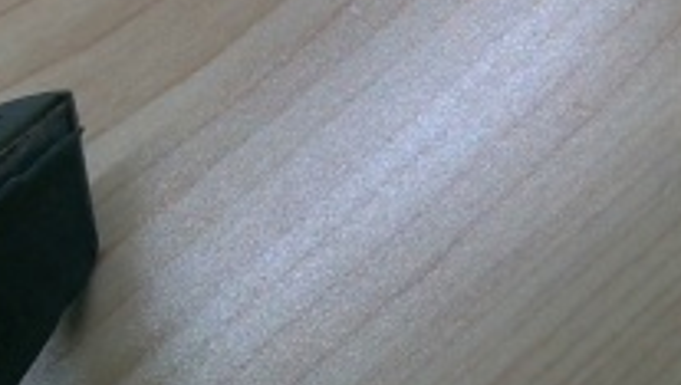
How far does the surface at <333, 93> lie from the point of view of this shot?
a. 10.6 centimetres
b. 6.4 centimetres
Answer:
a
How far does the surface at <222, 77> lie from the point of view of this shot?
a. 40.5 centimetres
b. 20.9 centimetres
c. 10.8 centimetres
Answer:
c
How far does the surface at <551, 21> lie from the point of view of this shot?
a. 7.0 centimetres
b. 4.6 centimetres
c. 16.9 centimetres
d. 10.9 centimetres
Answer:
d
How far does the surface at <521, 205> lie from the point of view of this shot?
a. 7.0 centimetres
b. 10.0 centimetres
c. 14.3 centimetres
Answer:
b
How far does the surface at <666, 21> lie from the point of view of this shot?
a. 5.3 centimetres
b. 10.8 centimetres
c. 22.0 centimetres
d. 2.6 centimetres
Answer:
b
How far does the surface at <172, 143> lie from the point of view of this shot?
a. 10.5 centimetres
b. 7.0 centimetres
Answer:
a
